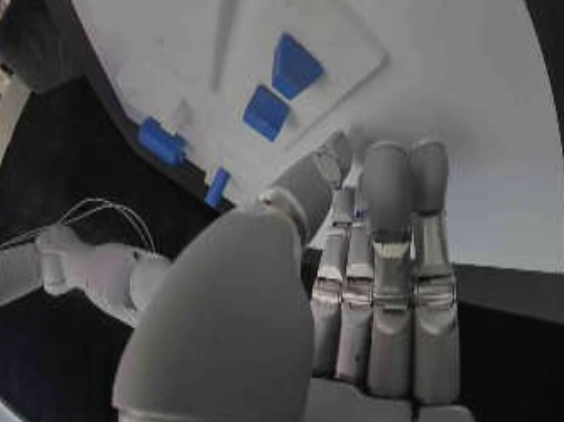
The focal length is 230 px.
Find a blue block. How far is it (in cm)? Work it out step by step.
Position in the image: (294, 70)
Edges: (275, 53), (307, 85)
Size in the image = sqrt((307 - 275)^2 + (85 - 53)^2) = 45 px
Actual size ≈ 1.6 cm
Distance = focal length * actual size / size in the image = 230 * 1.6 / 45 = 8.2 cm
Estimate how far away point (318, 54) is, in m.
0.08
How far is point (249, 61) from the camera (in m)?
0.10
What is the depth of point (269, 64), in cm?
9.6
